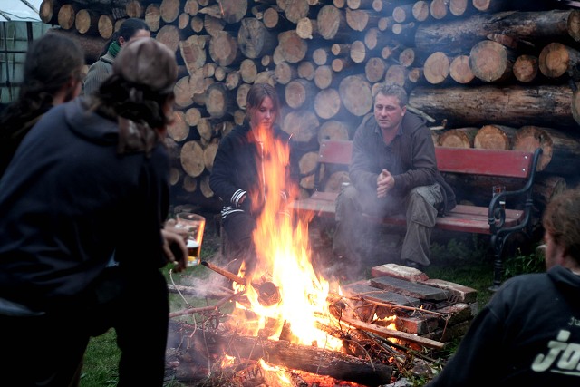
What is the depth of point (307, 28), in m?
8.19
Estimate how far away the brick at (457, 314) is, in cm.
508.6
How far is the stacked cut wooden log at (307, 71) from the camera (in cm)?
841.4
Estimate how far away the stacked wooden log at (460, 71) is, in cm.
746.5
